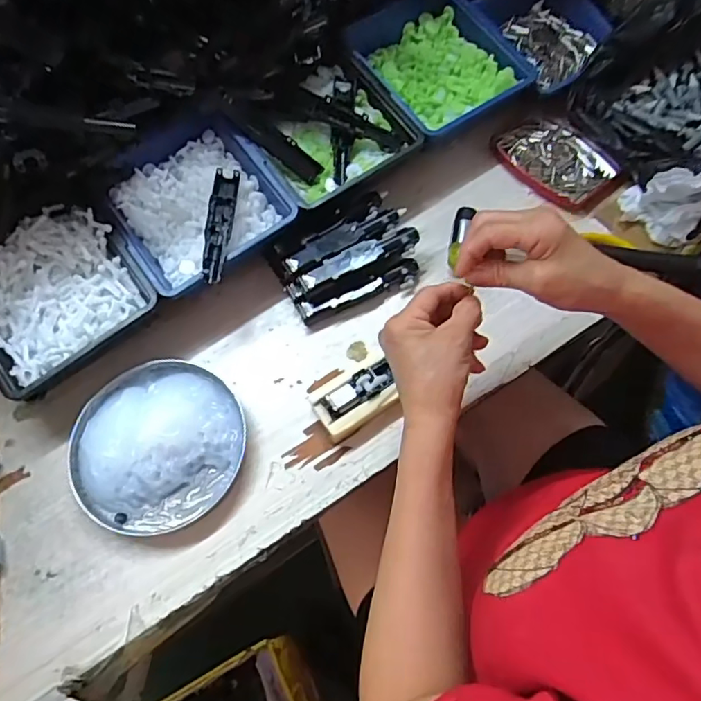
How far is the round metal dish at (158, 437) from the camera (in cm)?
46.6
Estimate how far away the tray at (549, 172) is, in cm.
57.2
